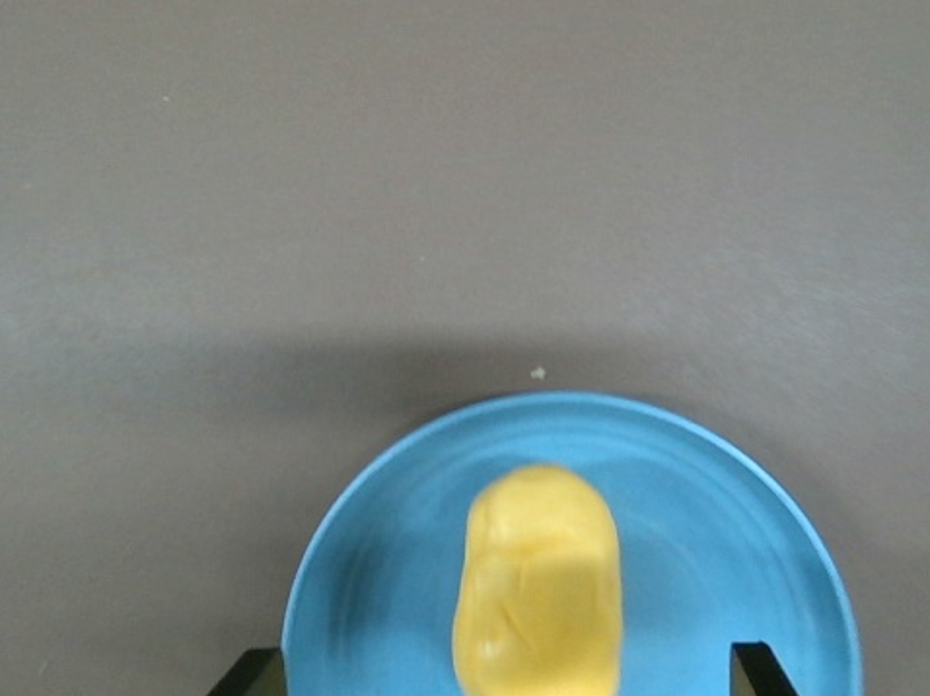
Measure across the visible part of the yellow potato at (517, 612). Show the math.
Actual size ≈ 5.1 cm
Opposite edges: (458, 612), (621, 612)
Size in the image = 621 - 458 = 163 px
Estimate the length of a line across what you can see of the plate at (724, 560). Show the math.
Actual size ≈ 19.5 cm
Opposite edges: (285, 622), (853, 622)
Size in the image = 853 - 285 = 568 px
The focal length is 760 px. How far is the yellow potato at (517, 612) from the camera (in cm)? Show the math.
Distance = focal length · actual size / size in the image = 760 · 5.1 / 163 = 23.8 cm
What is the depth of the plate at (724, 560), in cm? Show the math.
Distance = focal length · actual size / size in the image = 760 · 19.5 / 568 = 26.1 cm
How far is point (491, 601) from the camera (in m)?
0.226
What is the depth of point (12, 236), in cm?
28.8
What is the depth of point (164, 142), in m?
0.281
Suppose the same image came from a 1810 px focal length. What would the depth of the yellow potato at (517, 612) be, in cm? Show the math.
Distance = focal length · actual size / size in the image = 1810 · 5.1 / 163 = 56.6 cm
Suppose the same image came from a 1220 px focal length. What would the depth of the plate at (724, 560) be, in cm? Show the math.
Distance = focal length · actual size / size in the image = 1220 · 19.5 / 568 = 41.9 cm
